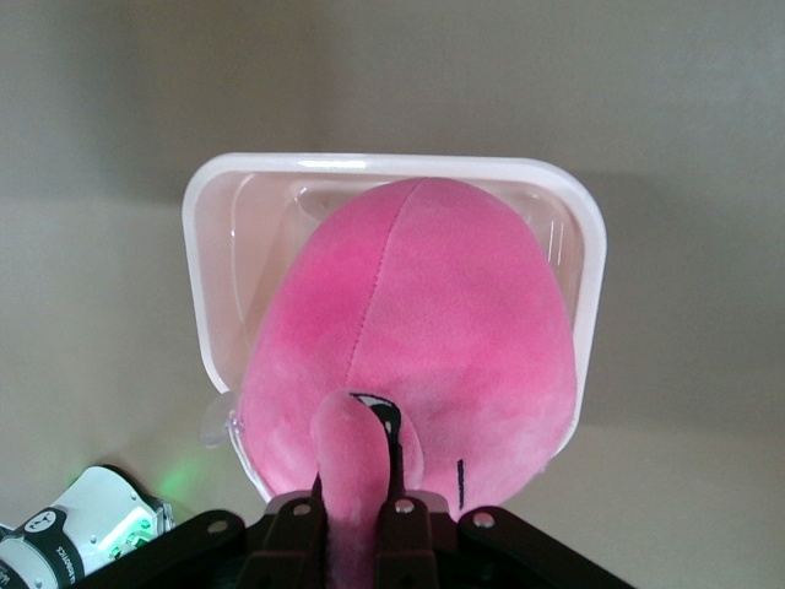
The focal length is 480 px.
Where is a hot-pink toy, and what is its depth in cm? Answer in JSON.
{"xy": [418, 306], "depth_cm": 16.8}
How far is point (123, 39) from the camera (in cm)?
52.3
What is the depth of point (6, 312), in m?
0.75
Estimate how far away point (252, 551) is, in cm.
10.6
